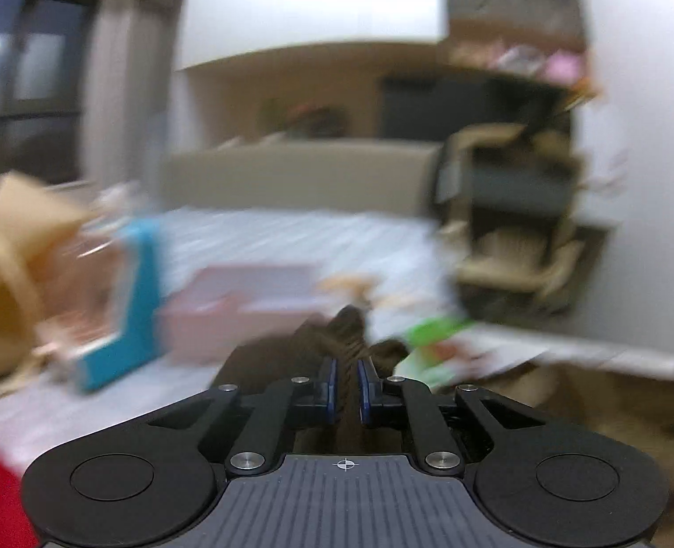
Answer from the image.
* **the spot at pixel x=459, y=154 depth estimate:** 969 millimetres
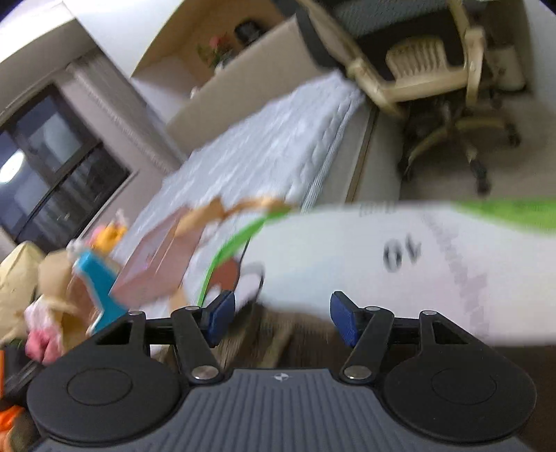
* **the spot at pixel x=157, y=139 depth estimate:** 2310 millimetres
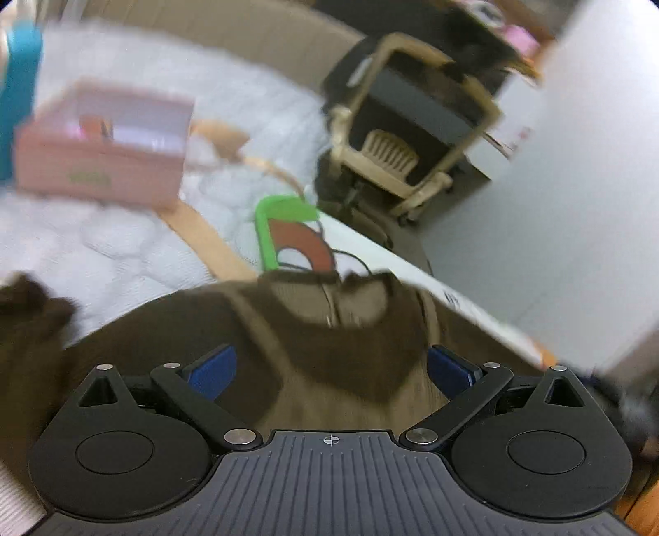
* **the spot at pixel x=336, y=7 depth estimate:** 1155 millimetres
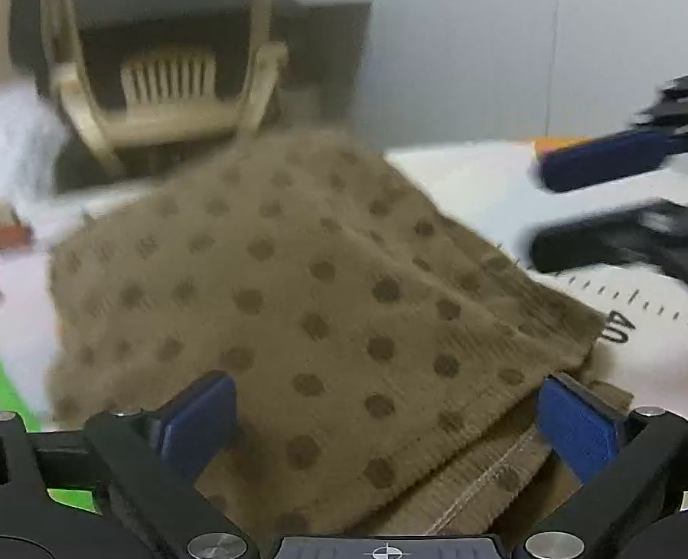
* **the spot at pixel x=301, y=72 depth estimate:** 2004 millimetres
